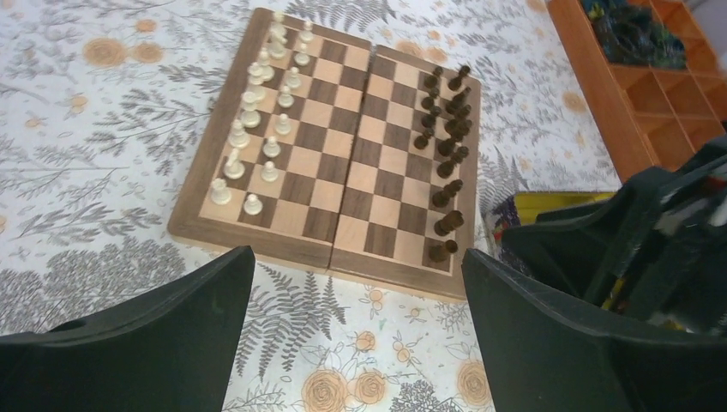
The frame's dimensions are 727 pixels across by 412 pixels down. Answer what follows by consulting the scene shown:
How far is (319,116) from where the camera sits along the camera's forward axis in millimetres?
393

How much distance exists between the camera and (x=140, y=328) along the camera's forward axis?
73 millimetres

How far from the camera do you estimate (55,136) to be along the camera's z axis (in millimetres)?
342

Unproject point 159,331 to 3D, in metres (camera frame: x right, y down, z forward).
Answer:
(-0.045, 0.026, 0.079)

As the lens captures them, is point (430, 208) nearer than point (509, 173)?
Yes

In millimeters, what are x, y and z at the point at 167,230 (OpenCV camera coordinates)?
(-169, 17, 314)

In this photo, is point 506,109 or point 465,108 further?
point 506,109

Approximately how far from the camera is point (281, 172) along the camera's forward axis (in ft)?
1.175

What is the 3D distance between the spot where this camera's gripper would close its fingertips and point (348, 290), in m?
0.217

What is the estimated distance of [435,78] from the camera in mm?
444

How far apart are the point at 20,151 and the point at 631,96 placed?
0.785 m

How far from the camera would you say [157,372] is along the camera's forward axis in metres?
0.079

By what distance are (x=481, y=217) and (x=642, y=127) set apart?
1.049 ft

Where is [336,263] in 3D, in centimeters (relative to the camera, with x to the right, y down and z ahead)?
(-2.6, 4.9, 33.8)

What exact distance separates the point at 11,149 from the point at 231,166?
197 millimetres

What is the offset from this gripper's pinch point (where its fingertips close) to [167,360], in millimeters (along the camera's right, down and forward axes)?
(-43, 16, -66)

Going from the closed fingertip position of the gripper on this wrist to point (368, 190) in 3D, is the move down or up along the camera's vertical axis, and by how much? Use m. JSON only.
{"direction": "up", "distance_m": 0.038}

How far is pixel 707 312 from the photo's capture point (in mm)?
157

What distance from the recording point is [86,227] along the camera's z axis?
319mm

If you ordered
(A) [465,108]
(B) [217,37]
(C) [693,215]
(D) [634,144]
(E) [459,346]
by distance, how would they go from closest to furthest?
(C) [693,215], (E) [459,346], (A) [465,108], (B) [217,37], (D) [634,144]

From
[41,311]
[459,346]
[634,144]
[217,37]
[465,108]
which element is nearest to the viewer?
[41,311]

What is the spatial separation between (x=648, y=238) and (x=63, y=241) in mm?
411

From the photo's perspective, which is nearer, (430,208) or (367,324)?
(367,324)

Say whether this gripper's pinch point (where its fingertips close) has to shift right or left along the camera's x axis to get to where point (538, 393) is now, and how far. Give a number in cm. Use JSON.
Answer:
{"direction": "right", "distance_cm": 4.4}

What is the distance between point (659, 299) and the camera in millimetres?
163

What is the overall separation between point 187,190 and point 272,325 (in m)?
0.142

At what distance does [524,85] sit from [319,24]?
30.4 centimetres
